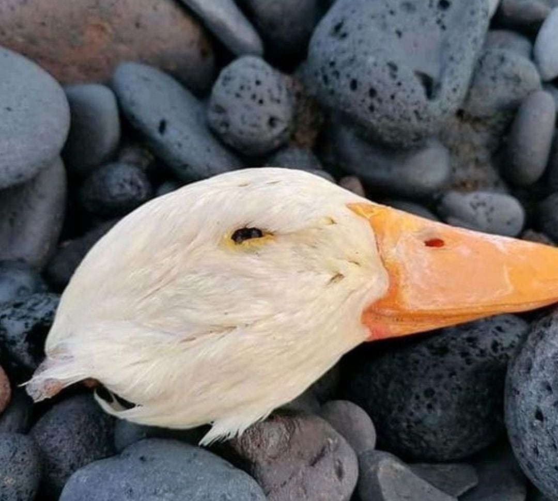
Q1. What depth does the camera see the rock with holes near [438, 390] at in mm? Format: JSON
A1. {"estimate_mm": 440}

Q2. Not the length, the width: how wide is the rock with holes near [438, 390] in mm? Format: JSON
A2. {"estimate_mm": 56}

